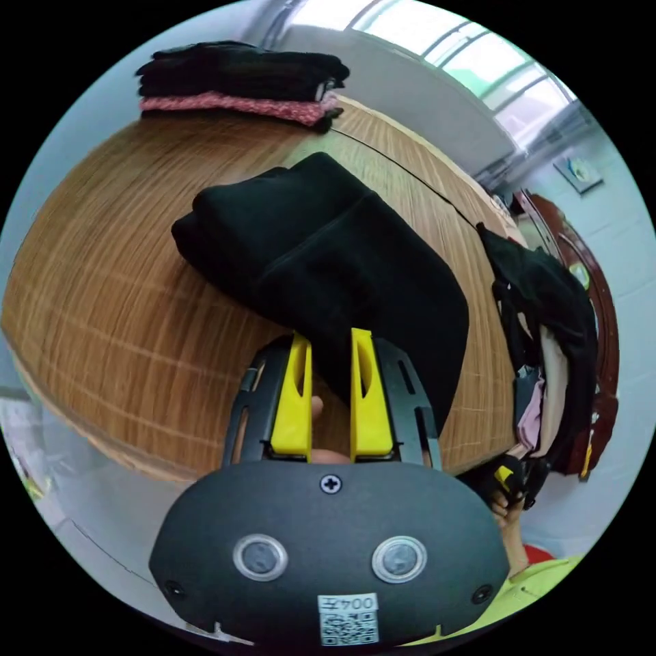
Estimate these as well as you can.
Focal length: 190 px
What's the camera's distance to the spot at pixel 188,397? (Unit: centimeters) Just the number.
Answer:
14
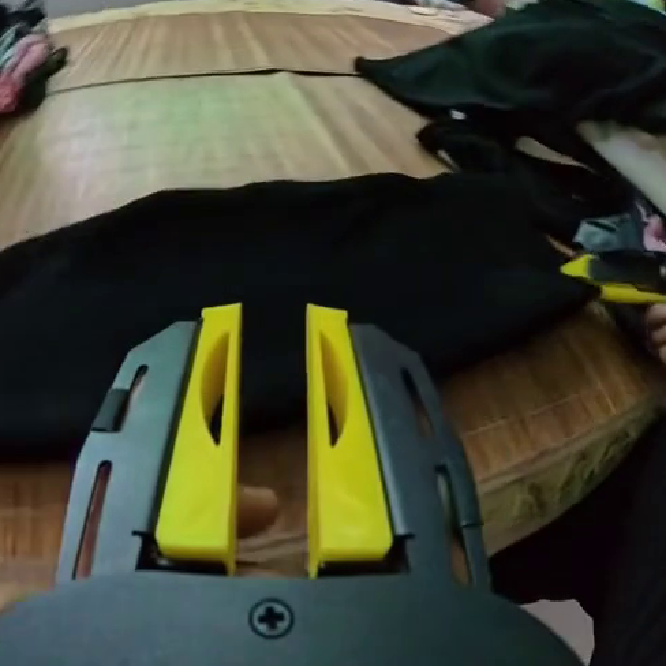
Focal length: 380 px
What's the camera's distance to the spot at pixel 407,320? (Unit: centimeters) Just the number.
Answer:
28
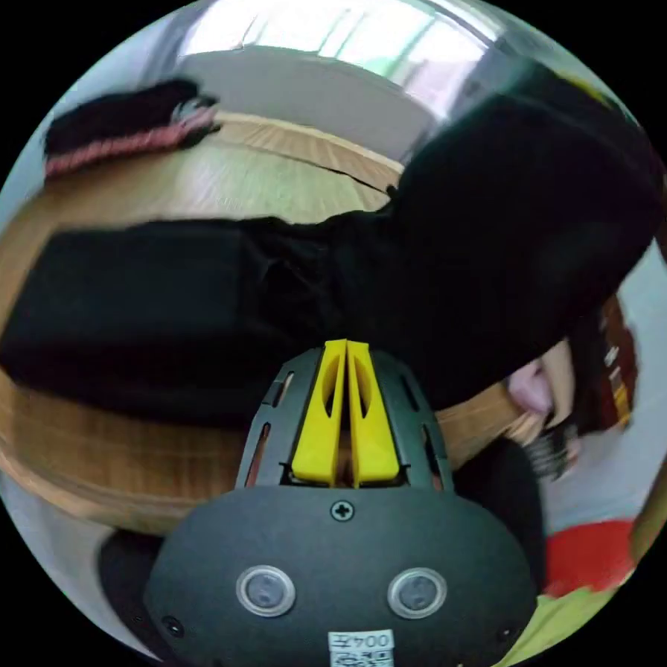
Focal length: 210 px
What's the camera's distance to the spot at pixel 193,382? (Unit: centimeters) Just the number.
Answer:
11
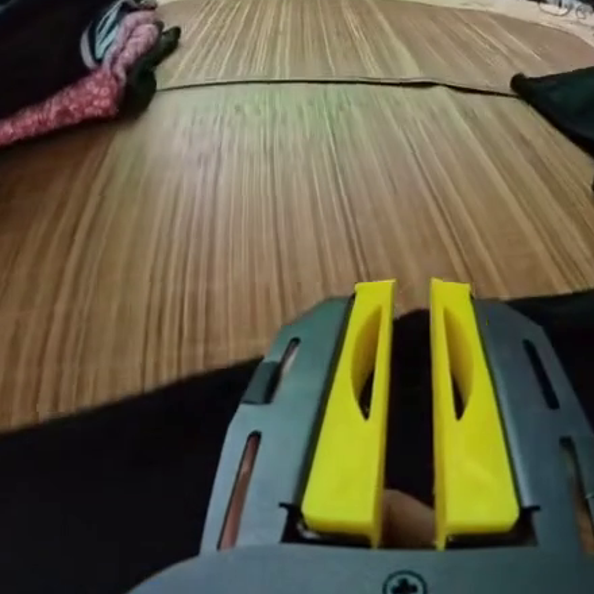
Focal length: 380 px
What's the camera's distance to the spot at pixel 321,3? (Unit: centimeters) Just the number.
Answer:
78
